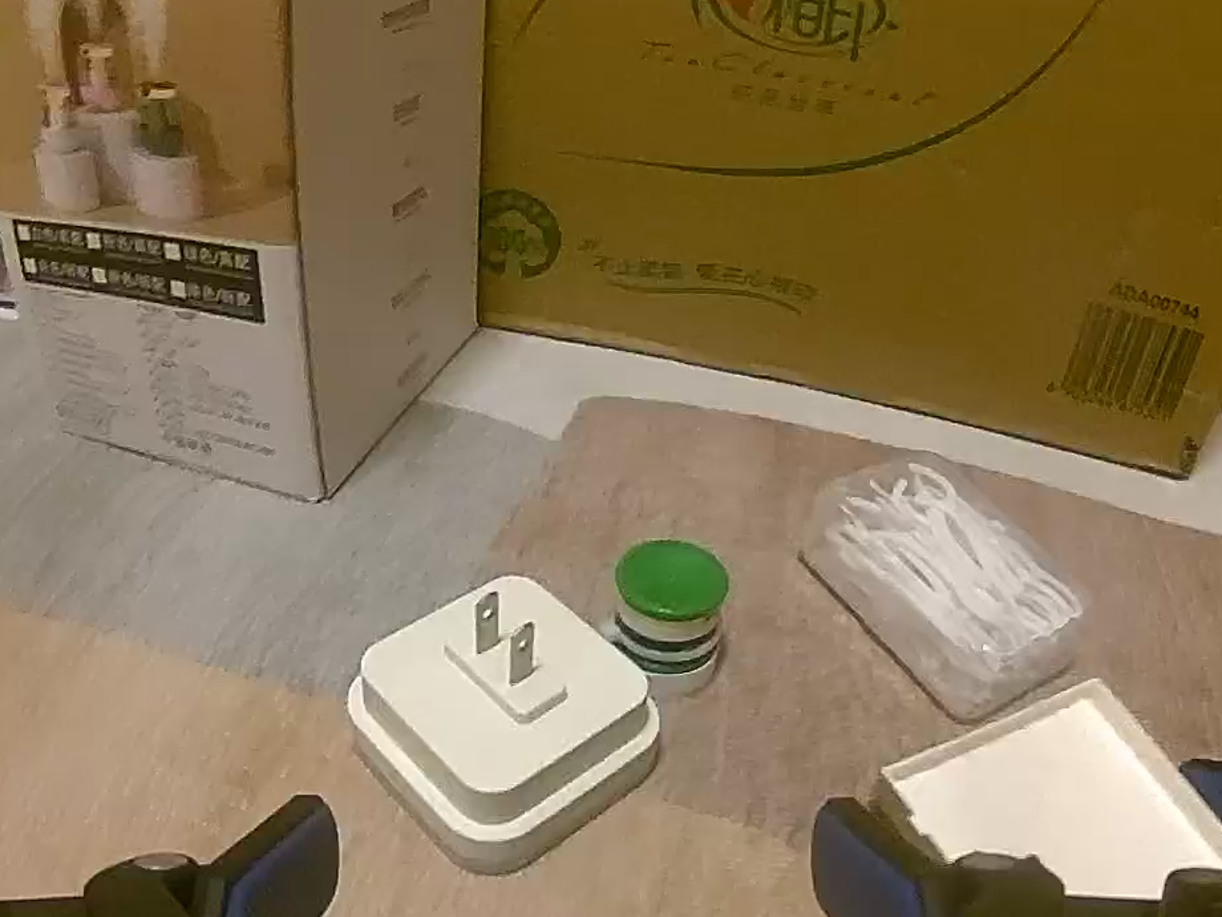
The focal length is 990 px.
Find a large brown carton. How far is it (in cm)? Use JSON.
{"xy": [872, 64], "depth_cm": 30.1}
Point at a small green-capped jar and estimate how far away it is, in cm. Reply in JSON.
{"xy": [668, 615], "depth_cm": 25.3}
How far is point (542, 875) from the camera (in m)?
0.225
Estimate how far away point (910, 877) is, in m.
0.103
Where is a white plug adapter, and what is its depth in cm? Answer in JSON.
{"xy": [506, 722], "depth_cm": 22.5}
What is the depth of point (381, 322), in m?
0.320
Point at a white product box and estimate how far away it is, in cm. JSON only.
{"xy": [247, 184], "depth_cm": 24.8}
